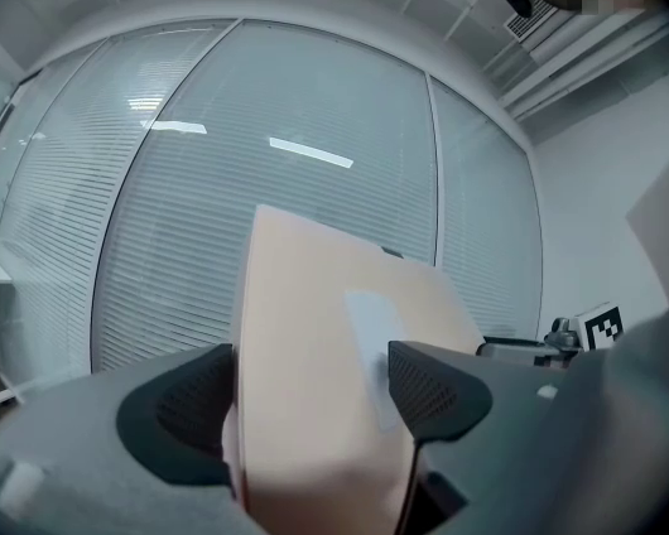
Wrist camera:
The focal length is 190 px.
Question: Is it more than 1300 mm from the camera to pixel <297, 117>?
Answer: no

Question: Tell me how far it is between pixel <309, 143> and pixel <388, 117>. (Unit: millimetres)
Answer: 382

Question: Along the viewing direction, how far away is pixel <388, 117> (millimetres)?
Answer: 647

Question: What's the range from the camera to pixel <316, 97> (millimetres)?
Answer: 566

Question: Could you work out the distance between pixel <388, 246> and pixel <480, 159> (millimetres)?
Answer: 808

